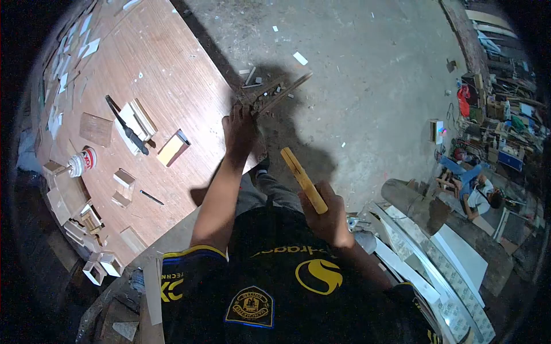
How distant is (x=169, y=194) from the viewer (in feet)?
1.633

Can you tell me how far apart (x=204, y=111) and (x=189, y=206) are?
31.6 cm

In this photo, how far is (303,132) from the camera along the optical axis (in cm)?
130.1

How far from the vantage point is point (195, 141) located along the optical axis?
462 millimetres

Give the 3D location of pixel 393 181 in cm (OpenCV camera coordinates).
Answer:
(120.2, 4.1, 169.1)

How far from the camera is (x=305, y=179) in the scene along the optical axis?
310 mm

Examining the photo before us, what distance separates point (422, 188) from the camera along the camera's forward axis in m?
1.916

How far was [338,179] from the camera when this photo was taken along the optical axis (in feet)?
5.023

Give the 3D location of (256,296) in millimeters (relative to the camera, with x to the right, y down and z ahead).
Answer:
(-40, 162, 200)

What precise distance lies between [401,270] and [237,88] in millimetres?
2431

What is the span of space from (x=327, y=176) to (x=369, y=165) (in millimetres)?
475

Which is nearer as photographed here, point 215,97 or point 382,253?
point 215,97

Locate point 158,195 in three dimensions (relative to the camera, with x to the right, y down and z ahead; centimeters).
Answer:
(-43.0, 6.1, 48.9)

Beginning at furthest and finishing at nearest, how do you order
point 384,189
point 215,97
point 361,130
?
point 384,189 → point 361,130 → point 215,97

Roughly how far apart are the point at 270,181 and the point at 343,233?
915 millimetres

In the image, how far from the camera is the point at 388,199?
164.5cm

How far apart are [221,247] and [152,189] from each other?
0.372 meters

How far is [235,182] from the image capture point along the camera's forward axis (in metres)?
0.394

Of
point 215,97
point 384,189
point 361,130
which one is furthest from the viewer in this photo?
point 384,189

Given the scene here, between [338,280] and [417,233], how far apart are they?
223.8 cm

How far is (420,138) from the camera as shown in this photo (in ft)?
5.770

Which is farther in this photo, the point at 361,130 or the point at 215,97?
the point at 361,130
